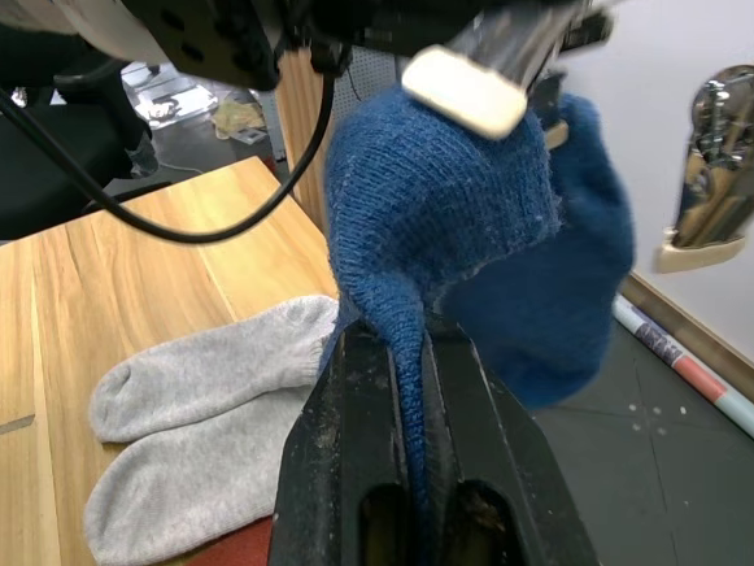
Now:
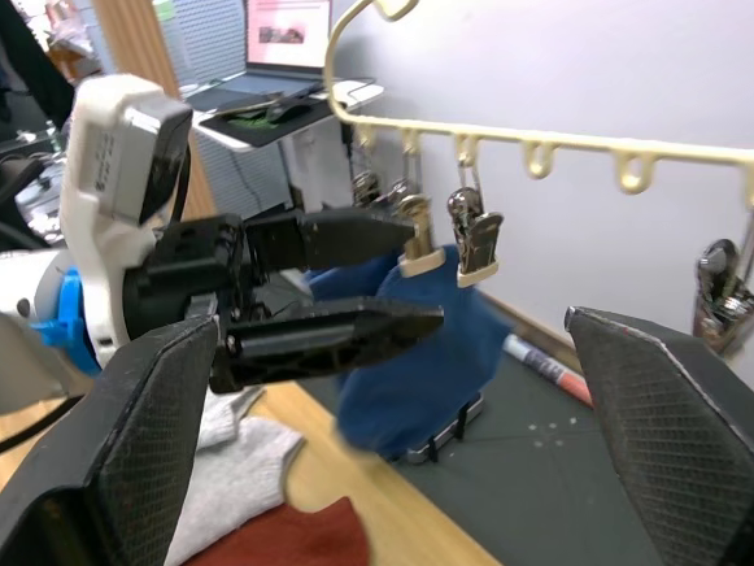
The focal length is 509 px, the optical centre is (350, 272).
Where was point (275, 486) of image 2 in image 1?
hidden
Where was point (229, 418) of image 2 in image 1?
[320, 360]
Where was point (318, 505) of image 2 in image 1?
hidden
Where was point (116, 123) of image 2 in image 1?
out of view
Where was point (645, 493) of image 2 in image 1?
on the gripper
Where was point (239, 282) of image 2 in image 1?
moved
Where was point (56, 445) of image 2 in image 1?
on the gripper
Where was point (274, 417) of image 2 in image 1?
hidden
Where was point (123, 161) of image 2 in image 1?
out of view
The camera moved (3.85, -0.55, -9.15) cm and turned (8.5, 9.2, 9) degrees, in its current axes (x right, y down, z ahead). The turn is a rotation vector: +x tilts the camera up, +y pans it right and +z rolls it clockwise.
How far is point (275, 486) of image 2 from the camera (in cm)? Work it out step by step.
Match in image 1: hidden, so can't triangulate
Depth ≈ 35.6 cm
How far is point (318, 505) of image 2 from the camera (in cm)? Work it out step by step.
Match in image 1: hidden, so can't triangulate
Depth ≈ 35.2 cm
